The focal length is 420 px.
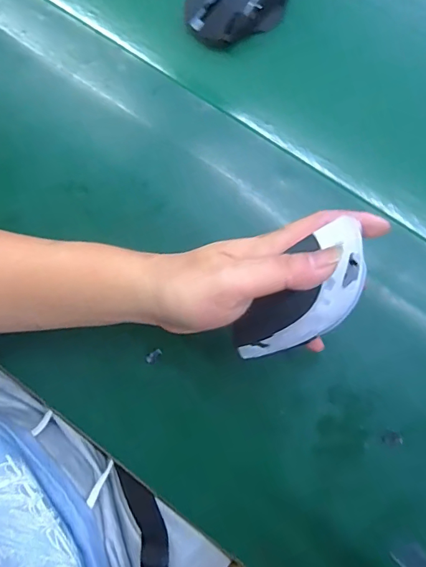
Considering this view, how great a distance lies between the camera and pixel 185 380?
0.378 meters

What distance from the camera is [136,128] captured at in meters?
0.387

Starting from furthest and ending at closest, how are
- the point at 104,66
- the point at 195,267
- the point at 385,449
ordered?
the point at 104,66 → the point at 385,449 → the point at 195,267

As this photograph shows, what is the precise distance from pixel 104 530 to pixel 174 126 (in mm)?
362

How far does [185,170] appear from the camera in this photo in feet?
1.261

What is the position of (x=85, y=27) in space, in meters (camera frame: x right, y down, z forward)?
(-0.126, -0.257, 0.392)

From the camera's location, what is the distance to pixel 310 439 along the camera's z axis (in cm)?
36.2

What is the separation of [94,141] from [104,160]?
0.022 meters

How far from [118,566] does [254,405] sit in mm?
180

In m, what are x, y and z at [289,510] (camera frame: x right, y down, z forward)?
(0.064, 0.178, 0.367)

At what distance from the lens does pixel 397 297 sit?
1.178 ft

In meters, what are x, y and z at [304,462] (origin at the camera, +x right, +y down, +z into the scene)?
(0.076, 0.141, 0.363)

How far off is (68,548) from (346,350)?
25.5 centimetres

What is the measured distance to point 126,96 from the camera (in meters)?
0.386

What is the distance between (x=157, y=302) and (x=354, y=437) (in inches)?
8.20

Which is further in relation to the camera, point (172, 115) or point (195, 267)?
point (172, 115)

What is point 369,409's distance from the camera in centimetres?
35.7

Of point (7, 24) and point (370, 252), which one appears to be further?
point (7, 24)

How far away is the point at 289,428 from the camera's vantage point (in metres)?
0.366

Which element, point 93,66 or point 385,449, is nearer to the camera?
point 385,449

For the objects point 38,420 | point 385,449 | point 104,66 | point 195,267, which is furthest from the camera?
point 38,420

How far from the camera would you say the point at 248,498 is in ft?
1.228

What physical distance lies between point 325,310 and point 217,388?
14.8 cm
